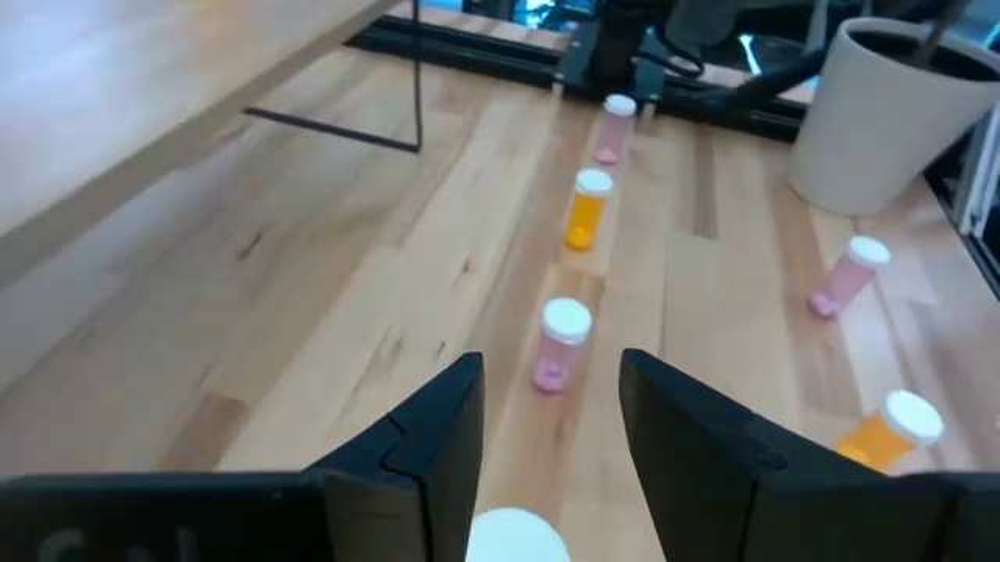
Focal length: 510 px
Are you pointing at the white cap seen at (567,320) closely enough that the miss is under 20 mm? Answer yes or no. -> no
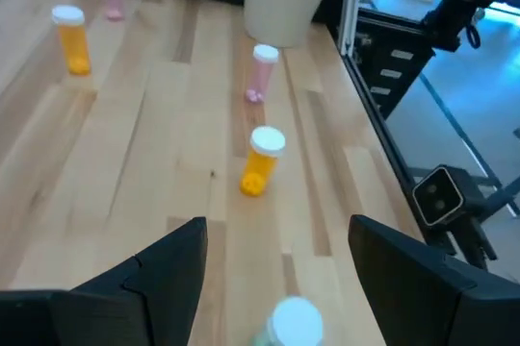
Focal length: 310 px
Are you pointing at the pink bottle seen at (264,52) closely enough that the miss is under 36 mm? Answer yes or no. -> no
